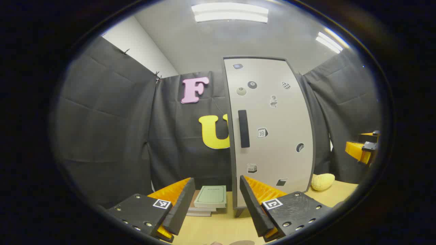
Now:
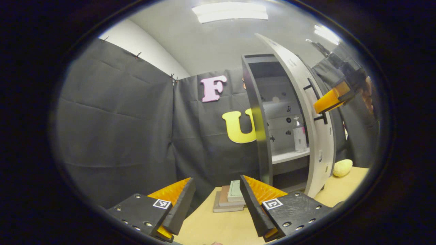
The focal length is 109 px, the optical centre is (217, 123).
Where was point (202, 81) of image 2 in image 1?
[184, 81]
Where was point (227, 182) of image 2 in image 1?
[198, 187]
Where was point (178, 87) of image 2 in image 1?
[161, 86]
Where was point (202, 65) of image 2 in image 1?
[191, 65]
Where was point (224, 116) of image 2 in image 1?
[201, 119]
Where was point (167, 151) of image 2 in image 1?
[142, 150]
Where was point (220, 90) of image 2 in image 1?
[200, 91]
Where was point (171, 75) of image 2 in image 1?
[156, 73]
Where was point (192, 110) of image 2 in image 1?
[170, 110]
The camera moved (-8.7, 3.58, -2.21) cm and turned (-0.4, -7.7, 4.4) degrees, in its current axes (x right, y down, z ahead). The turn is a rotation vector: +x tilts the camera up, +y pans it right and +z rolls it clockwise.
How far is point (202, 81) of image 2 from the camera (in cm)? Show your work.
Same point in image 1: (184, 81)
Lens distortion: too large to triangulate
Depth by eye ≈ 120.3 cm
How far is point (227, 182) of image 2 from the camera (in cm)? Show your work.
Same point in image 1: (198, 187)
Lens distortion: too large to triangulate
Depth by eye ≈ 88.3 cm
